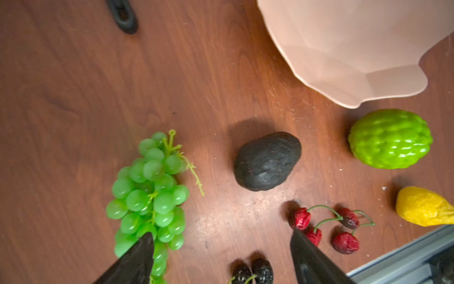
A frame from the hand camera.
> Someone told to hand over the right one of the blackish avocado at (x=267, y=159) and the bumpy green ball, as seen in this photo, gives the blackish avocado. Was that wrong?
Yes
> Say someone nudges the bumpy green ball straight away from the middle of the picture. Would it slide right or left?
Right
